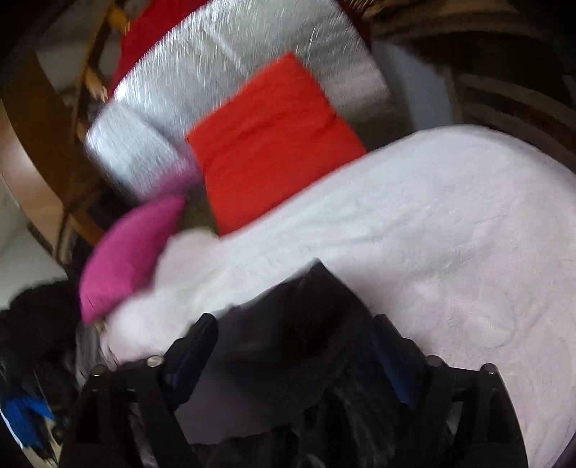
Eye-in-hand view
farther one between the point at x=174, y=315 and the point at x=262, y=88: point at x=262, y=88
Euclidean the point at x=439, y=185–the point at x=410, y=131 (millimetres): 529
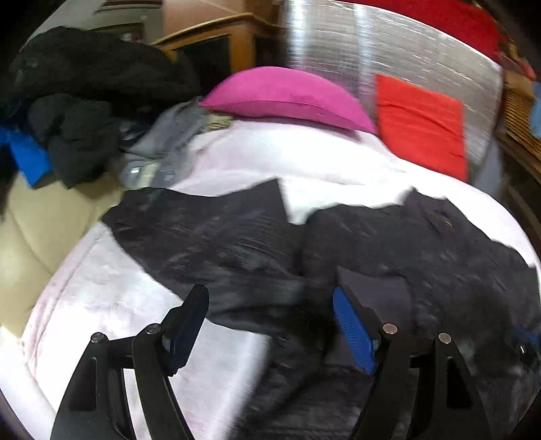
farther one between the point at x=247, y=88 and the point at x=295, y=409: point at x=247, y=88
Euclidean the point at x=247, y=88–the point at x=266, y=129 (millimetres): 113
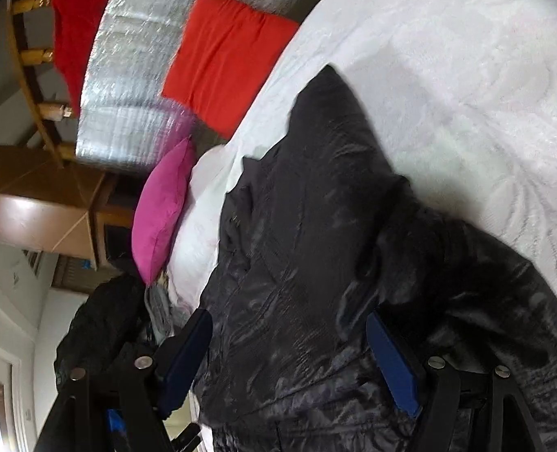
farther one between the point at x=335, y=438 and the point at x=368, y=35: point at x=368, y=35
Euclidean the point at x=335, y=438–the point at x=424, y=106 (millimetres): 268
